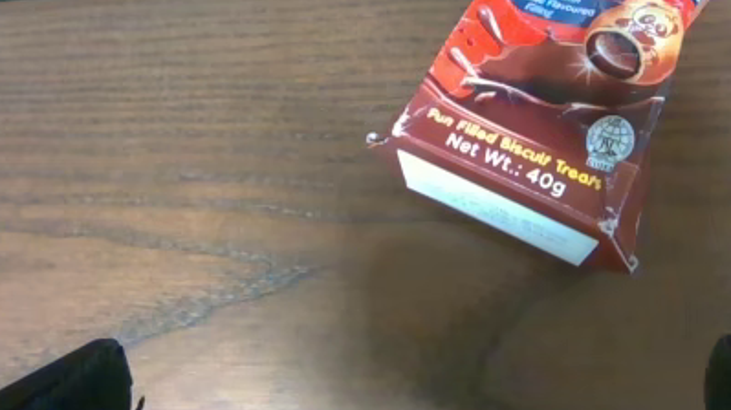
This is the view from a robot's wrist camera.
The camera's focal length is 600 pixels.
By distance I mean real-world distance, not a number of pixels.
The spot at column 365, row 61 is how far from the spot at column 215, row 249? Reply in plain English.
From the spot at column 215, row 249 to the spot at column 365, row 61 it is 7.9 centimetres.
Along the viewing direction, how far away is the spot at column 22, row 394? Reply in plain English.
In camera coordinates, the spot at column 22, row 394 has a depth of 8.2 centimetres.
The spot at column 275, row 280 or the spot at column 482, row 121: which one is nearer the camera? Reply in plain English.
Of the spot at column 275, row 280 and the spot at column 482, row 121, the one in front from the camera's view is the spot at column 482, row 121.
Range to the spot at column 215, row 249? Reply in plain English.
The depth of the spot at column 215, row 249 is 19.1 centimetres.
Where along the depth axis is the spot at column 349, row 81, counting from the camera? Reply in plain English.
Looking through the camera, the spot at column 349, row 81 is about 20.0 centimetres away.
